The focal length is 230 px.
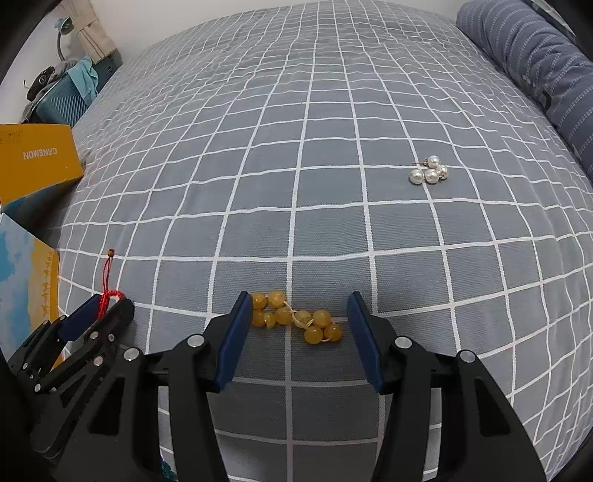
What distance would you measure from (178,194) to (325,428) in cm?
20.9

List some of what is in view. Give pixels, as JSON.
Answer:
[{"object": "rolled blue striped quilt", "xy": [537, 62]}]

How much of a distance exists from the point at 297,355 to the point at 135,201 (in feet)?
0.693

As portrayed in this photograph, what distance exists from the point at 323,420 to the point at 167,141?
31.7 centimetres

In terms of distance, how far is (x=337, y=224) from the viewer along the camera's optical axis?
148 mm

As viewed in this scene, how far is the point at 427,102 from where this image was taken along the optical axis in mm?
219

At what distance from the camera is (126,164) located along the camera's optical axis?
0.741 feet

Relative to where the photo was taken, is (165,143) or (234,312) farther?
(165,143)

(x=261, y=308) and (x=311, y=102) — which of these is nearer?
(x=261, y=308)

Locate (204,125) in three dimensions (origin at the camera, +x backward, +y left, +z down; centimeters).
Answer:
(-23.3, 12.0, -14.1)

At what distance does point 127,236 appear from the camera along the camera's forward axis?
0.167m

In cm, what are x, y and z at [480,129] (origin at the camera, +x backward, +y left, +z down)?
(-18.7, -21.4, -13.5)

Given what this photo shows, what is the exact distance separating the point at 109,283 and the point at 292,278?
6.59 inches

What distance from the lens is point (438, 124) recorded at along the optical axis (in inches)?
7.64

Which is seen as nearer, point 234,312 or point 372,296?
point 234,312

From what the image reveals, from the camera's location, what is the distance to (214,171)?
0.188 m

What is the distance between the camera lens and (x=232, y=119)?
0.752 feet

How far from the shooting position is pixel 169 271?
144 mm
